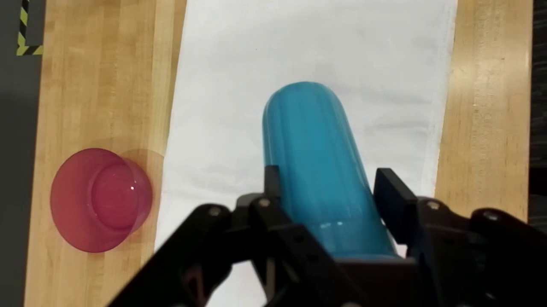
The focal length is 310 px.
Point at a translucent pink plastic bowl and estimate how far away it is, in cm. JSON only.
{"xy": [101, 188], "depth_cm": 42.4}
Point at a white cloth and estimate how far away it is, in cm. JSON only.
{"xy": [365, 46], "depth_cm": 34.8}
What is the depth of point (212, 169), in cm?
38.2
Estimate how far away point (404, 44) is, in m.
0.34
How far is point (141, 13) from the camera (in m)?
0.42
